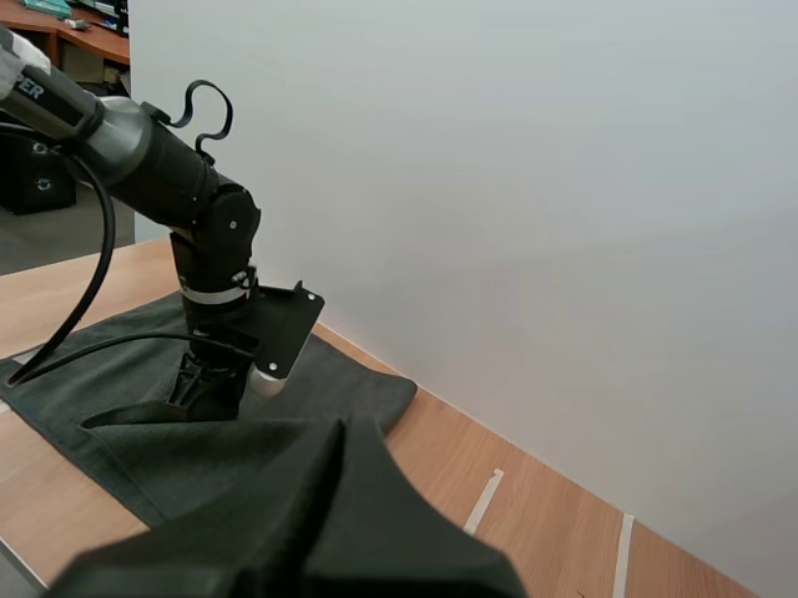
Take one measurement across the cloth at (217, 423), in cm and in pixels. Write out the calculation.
Physical span ≈ 40.2 cm
Edge pixels: (53, 445), (412, 398)
Span in pixels = √((412 - 53)² + (445 - 398)²) = 362 px
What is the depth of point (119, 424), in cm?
49.5
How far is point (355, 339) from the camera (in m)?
0.73
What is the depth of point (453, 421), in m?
0.66
